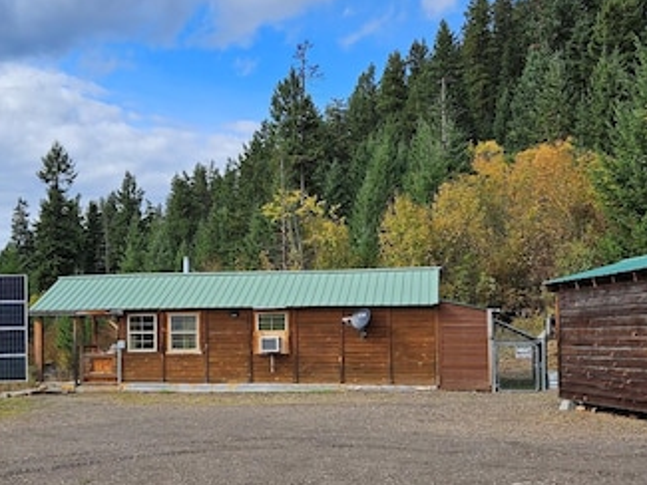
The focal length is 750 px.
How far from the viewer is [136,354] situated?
864 inches

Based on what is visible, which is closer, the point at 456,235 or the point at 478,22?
the point at 456,235

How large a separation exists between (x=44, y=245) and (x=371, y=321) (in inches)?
1443

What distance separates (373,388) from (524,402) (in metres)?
4.85

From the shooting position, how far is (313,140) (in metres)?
47.9

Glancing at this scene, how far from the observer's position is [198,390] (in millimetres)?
21157

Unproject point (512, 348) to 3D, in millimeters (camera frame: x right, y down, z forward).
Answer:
(6357, 3651, 25837)

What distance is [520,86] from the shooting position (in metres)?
56.0

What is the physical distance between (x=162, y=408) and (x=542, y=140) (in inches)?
1412

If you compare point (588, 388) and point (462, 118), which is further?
point (462, 118)

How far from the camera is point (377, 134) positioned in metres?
64.4

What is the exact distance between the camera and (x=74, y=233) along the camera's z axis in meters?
52.4

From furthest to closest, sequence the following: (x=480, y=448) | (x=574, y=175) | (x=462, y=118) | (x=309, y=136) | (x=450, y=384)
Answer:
1. (x=462, y=118)
2. (x=309, y=136)
3. (x=574, y=175)
4. (x=450, y=384)
5. (x=480, y=448)

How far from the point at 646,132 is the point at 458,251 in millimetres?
11280

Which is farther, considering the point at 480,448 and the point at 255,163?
the point at 255,163

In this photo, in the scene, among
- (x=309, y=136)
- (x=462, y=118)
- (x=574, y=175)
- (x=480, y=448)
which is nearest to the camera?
(x=480, y=448)

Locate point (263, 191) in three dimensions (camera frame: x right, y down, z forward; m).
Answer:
(-4.81, -3.96, 59.34)

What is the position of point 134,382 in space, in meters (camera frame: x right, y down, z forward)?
(-5.69, 4.22, 21.80)

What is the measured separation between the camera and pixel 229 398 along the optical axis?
1912 centimetres

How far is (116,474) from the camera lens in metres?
8.44

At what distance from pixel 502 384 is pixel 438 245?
51.4 ft

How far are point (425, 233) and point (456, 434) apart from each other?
2477cm

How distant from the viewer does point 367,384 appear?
20.8 meters
